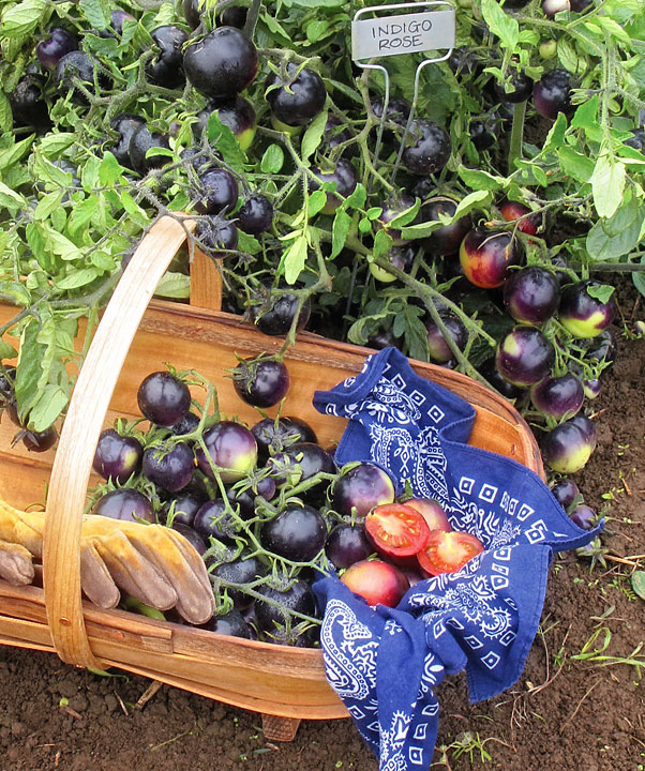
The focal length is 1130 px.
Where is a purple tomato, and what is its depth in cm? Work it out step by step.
Location: (295, 533)
Edge pixels: (260, 541), (326, 526)
Span in pixels = √((326 - 260)² + (541 - 526)²) = 68 px
True span ≈ 4.6 cm
Distance = focal length · true span / span in pixels = 1130 · 4.6 / 68 = 76.4 cm
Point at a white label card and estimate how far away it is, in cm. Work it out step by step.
Location: (402, 34)
Edge pixels: (351, 42), (453, 27)
Span in pixels = √((453 - 351)² + (42 - 27)²) = 103 px
True span ≈ 7.1 cm
Distance = focal length · true span / span in pixels = 1130 · 7.1 / 103 = 77.9 cm
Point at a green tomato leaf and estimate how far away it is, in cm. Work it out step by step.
Location: (28, 366)
Edge pixels: (23, 414), (33, 319)
Span in pixels = √((33 - 23)² + (414 - 319)²) = 96 px
True span ≈ 6.6 cm
Distance = focal length · true span / span in pixels = 1130 · 6.6 / 96 = 77.7 cm
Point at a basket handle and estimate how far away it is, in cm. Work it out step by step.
Location: (88, 438)
Edge pixels: (56, 650), (159, 220)
Span in pixels = √((159 - 56)² + (650 - 220)²) = 442 px
True span ≈ 26.8 cm
Distance = focal length · true span / span in pixels = 1130 · 26.8 / 442 = 68.5 cm
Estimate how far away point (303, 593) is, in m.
0.767
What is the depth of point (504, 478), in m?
0.803
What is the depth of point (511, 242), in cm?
87.1
